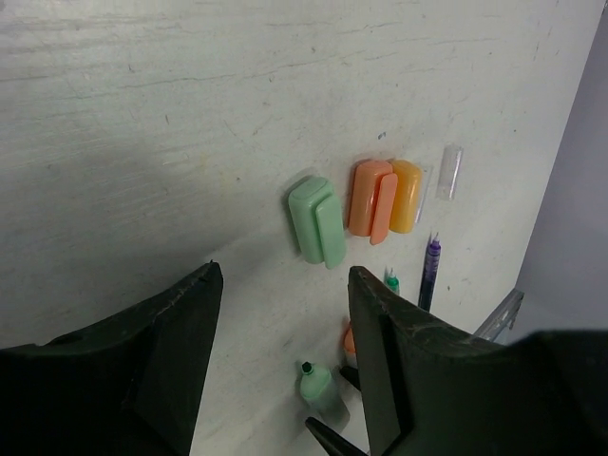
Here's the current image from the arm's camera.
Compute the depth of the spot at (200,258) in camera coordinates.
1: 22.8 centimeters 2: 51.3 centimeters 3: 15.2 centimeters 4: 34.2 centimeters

3

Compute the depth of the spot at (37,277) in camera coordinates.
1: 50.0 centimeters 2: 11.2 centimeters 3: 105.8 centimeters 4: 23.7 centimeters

2

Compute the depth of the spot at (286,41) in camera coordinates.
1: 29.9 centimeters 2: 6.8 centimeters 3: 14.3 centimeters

3

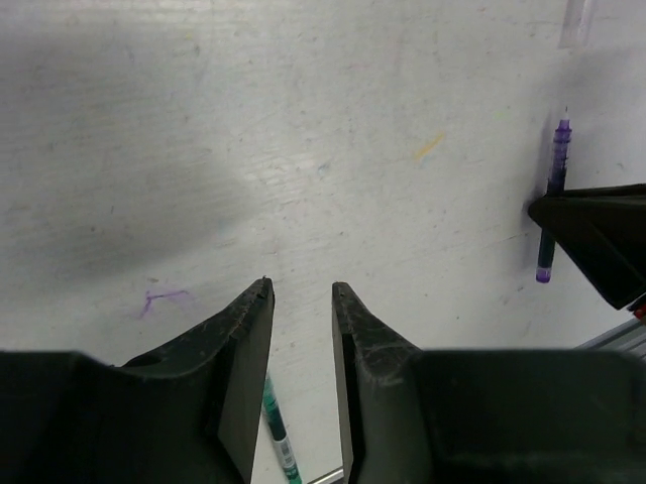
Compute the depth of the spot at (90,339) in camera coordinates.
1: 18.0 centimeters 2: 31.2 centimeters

1

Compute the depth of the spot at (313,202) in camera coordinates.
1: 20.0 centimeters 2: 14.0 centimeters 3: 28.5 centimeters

1

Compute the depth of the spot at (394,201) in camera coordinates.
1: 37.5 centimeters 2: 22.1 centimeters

2

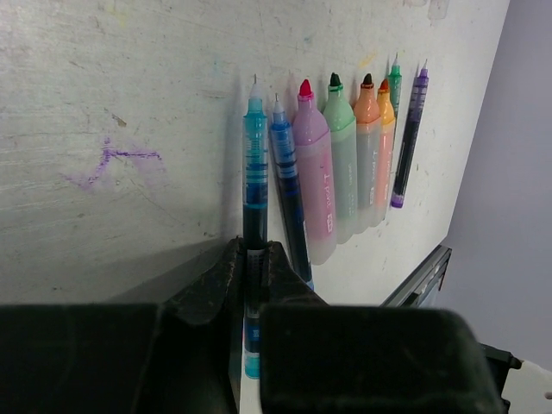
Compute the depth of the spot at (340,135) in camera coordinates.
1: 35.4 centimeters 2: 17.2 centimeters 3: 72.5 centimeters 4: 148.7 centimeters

2

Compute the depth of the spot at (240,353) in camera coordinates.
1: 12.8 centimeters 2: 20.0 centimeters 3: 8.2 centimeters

1

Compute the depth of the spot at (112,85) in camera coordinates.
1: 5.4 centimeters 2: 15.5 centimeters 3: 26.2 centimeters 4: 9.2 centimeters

4

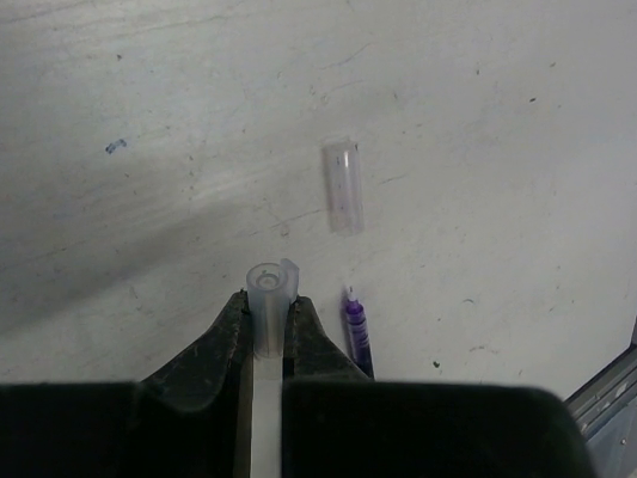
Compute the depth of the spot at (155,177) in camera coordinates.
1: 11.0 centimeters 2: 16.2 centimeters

2

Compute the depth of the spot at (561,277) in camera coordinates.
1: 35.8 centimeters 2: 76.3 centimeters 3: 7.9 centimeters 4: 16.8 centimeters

1

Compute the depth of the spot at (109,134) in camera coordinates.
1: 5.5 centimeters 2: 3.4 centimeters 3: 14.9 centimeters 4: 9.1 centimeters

3

